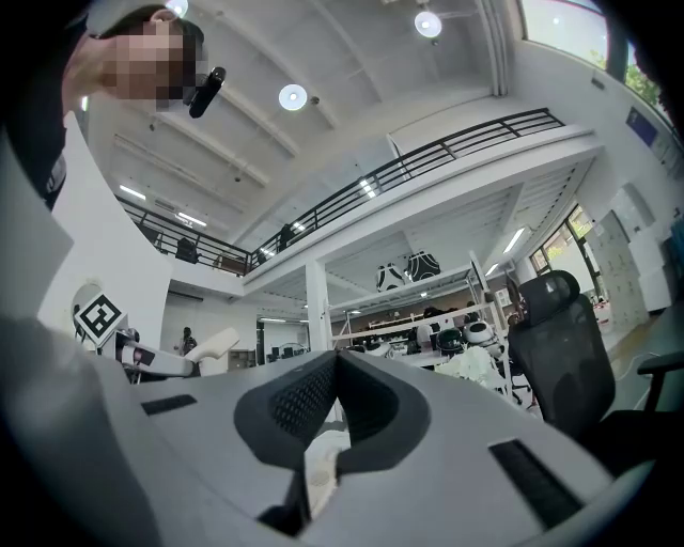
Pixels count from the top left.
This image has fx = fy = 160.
Operator: Say whether the point at x=408, y=186 sits closer to the lens than the point at x=234, y=285 does. (yes/no)
Robot: yes
Operator: Depth check: is the point at x=197, y=286 in front of the point at x=400, y=168 from the camera's point of view? (yes/no)
Robot: no
Operator: Measure the point at x=338, y=178 to the point at x=238, y=291, straight line. Answer in feet.
Robot: 15.4
Operator: Where along the depth axis is the point at x=305, y=161, counting from the camera in feet?
Robot: 13.2
